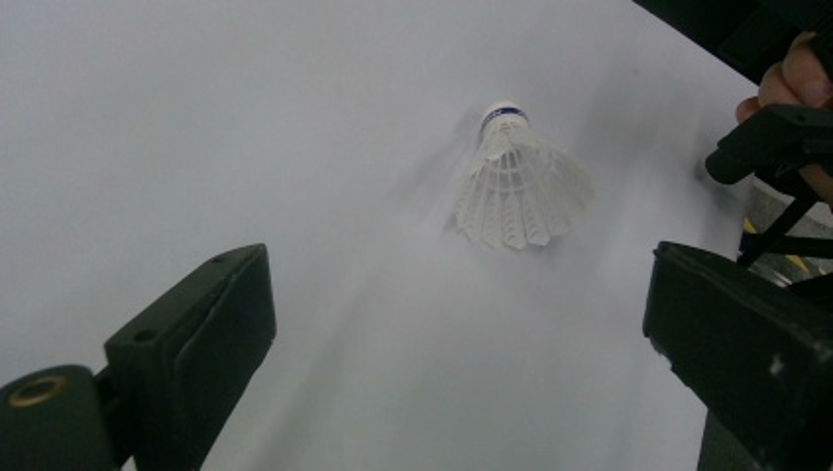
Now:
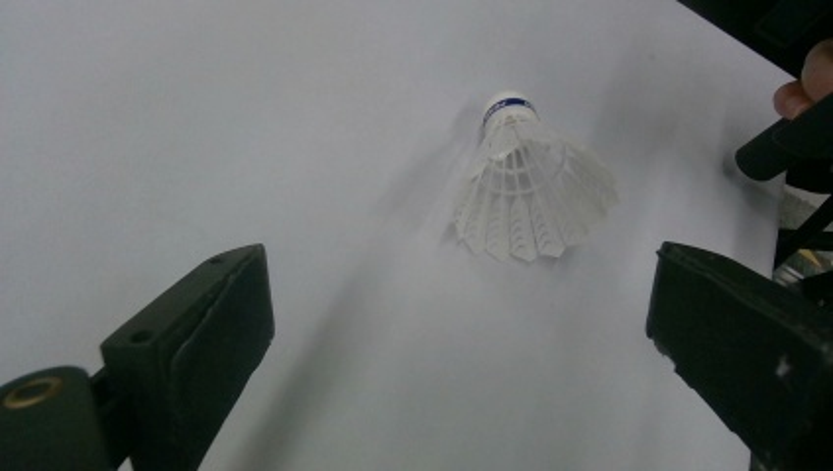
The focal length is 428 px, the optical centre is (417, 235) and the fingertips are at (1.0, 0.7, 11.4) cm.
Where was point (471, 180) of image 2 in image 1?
[470, 177]
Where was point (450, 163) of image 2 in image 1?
[453, 162]
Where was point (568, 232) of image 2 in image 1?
[553, 224]
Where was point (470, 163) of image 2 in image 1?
[470, 163]
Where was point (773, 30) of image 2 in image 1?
[733, 52]
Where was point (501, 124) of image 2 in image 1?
[497, 130]
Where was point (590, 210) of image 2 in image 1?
[572, 206]
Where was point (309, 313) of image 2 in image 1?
[317, 301]
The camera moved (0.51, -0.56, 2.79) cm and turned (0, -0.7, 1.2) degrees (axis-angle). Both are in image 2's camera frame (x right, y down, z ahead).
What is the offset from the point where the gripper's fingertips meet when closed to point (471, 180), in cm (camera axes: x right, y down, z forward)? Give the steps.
Match in image 1: (470, 177)
Lens distortion: small
With the camera's turn undone = (470, 177) rotated by (0, 0.7, -1.2) degrees = (474, 176)
Disparity in y = 176 - 180 = -4 px, too small to triangulate
Estimated depth: about 20.1 cm
Right of the camera = (x - centre x) * depth / focal length = (471 - 417) * 20.1 / 428 = 2.5 cm
Down from the camera = (y - centre y) * depth / focal length = (180 - 235) * 20.1 / 428 = -2.6 cm
From the fingertips = (right, down, depth) - fingertips = (2.5, -2.6, 20.1) - (1.0, 0.7, 11.4) = (1.5, -3.3, 8.7) cm
Is that point where the fingertips would close? no
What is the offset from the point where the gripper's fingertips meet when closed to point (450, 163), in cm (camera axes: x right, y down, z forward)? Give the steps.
Match in image 1: (453, 162)
Lens distortion: small
With the camera's turn undone = (453, 162) rotated by (0, 0.7, -1.2) degrees = (457, 161)
Disparity in x = 457 - 450 = 7 px, too small to triangulate
Estimated depth: about 20.6 cm
Right of the camera = (x - centre x) * depth / focal length = (450 - 417) * 20.6 / 428 = 1.6 cm
Down from the camera = (y - centre y) * depth / focal length = (163 - 235) * 20.6 / 428 = -3.5 cm
From the fingertips = (right, down, depth) - fingertips = (1.6, -3.5, 20.6) - (1.0, 0.7, 11.4) = (0.6, -4.2, 9.2) cm
Is that point where the fingertips would close? no
